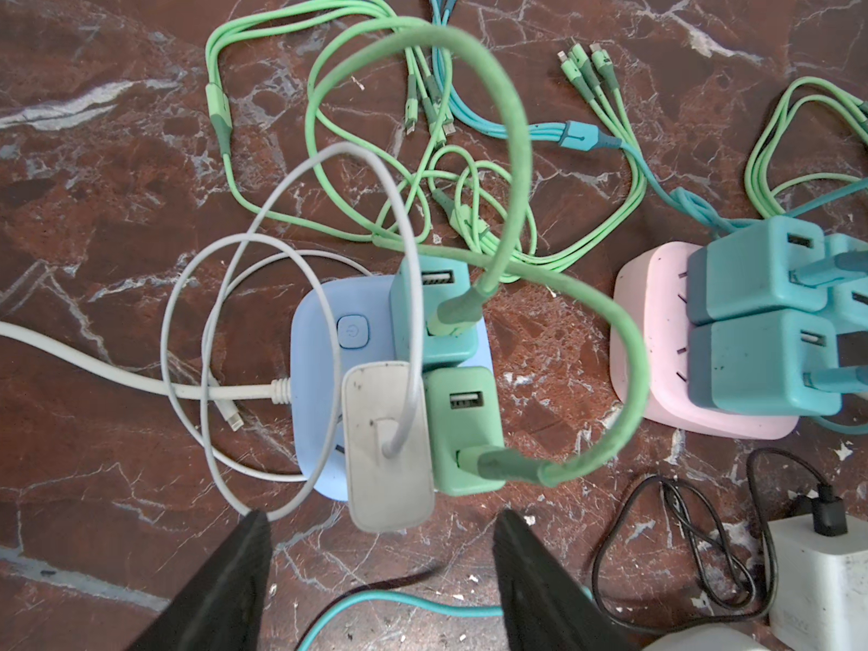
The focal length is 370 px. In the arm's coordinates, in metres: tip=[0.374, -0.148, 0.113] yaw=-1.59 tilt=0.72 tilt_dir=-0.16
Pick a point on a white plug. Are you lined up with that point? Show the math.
White plug: at (389, 445)
Going straight down, the gripper lands at: (373, 522)
Offset right in the picture ≈ 0.005 m
Offset up in the picture ≈ 0.020 m
Picture right, in the arm's axes = (cos(yaw), sin(yaw)) = (cos(-1.59), sin(-1.59)) = (-0.019, -1.000)
Picture up, in the arm's axes = (-sin(yaw), cos(yaw)) = (1.000, -0.019)
Move = offset right · picture right + offset up · picture up = 0.005 · (-0.019, -1.000) + 0.020 · (1.000, -0.019) = (0.020, -0.005) m
Target = tip + move = (0.374, -0.148) + (0.020, -0.005) = (0.394, -0.153) m
Distance to move = √(0.020² + (-0.005)²) = 0.021 m
Lined up (within 0.02 m)? 0.021 ≥ 0.02, so no
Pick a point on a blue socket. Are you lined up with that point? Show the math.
Blue socket: at (316, 361)
Going straight down, the gripper lands at: (373, 522)
Offset right in the picture ≈ -0.019 m
Offset up in the picture ≈ 0.050 m
Picture right, in the arm's axes = (cos(yaw), sin(yaw)) = (cos(-1.59), sin(-1.59)) = (-0.019, -1.000)
Picture up, in the arm's axes = (-sin(yaw), cos(yaw)) = (1.000, -0.019)
Move = offset right · picture right + offset up · picture up = -0.019 · (-0.019, -1.000) + 0.050 · (1.000, -0.019) = (0.050, 0.018) m
Target = tip + move = (0.374, -0.148) + (0.050, 0.018) = (0.424, -0.130) m
Distance to move = √(0.050² + 0.018²) = 0.053 m
Lined up (within 0.02 m)? 0.053 ≥ 0.02, so no
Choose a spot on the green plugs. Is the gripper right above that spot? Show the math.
Green plugs: at (466, 427)
Going straight down, the gripper lands at: (373, 522)
Offset right in the picture ≈ 0.034 m
Offset up in the picture ≈ 0.025 m
Picture right, in the arm's axes = (cos(yaw), sin(yaw)) = (cos(-1.59), sin(-1.59)) = (-0.019, -1.000)
Picture up, in the arm's axes = (-sin(yaw), cos(yaw)) = (1.000, -0.019)
Move = offset right · picture right + offset up · picture up = 0.034 · (-0.019, -1.000) + 0.025 · (1.000, -0.019) = (0.024, -0.034) m
Target = tip + move = (0.374, -0.148) + (0.024, -0.034) = (0.398, -0.182) m
Distance to move = √(0.024² + (-0.034)²) = 0.042 m
Lined up (within 0.02 m)? 0.042 ≥ 0.02, so no
